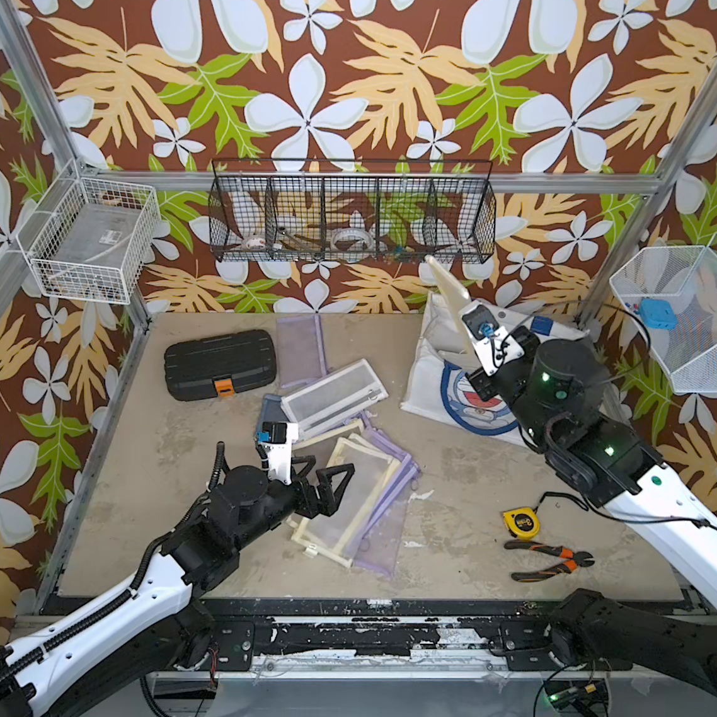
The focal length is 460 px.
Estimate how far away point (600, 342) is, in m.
1.225
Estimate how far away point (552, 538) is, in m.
0.872
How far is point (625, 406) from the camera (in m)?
1.110
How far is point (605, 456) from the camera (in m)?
0.474
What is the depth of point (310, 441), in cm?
98.0
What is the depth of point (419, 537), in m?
0.878
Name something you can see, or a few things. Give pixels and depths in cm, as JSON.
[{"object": "yellow tape measure", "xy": [524, 523], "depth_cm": 86.3}, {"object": "orange black pliers", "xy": [575, 559], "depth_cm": 84.3}, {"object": "large purple mesh pouch", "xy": [377, 548], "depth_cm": 86.0}, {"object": "black plastic tool case", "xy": [215, 366], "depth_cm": 105.0}, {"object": "white mesh pouch", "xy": [354, 387], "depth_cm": 104.6}]
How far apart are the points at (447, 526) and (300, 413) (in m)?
0.380
